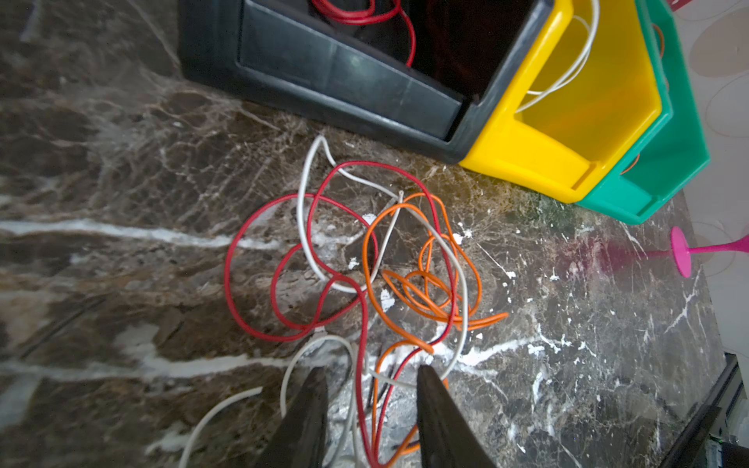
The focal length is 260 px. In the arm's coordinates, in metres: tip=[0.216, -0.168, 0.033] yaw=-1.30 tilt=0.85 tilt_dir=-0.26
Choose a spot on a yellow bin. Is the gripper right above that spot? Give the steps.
Yellow bin: at (552, 148)
Going straight down, the gripper lands at: (342, 366)
Error right in the picture ≈ 0.110 m
Error up in the picture ≈ 0.108 m
Picture right, in the arm's axes = (cos(yaw), sin(yaw)) = (cos(-1.30), sin(-1.30)) = (0.267, -0.964)
Picture up, in the arm's axes = (-sin(yaw), cos(yaw)) = (0.964, 0.267)
Move = error right * picture right + error up * picture up = 0.110 * (0.267, -0.964) + 0.108 * (0.964, 0.267) = (0.133, -0.077) m
Goal = tip + move = (0.216, -0.168) + (0.133, -0.077) = (0.349, -0.245) m
Length of the move = sqrt(0.133^2 + (-0.077)^2) = 0.154 m
Lined up (within 0.02 m)? 0.154 >= 0.02, so no
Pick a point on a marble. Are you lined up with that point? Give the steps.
Marble: at (141, 163)
Going straight down, the gripper lands at: (342, 366)
Error right in the picture ≈ -0.081 m
Error up in the picture ≈ 0.072 m
Picture right, in the arm's axes = (cos(yaw), sin(yaw)) = (cos(-1.30), sin(-1.30)) = (0.267, -0.964)
Picture up, in the arm's axes = (-sin(yaw), cos(yaw)) = (0.964, 0.267)
Move = error right * picture right + error up * picture up = -0.081 * (0.267, -0.964) + 0.072 * (0.964, 0.267) = (0.048, 0.097) m
Goal = tip + move = (0.216, -0.168) + (0.048, 0.097) = (0.264, -0.071) m
Length of the move = sqrt(0.048^2 + 0.097^2) = 0.108 m
Lined up (within 0.02 m)? 0.108 >= 0.02, so no
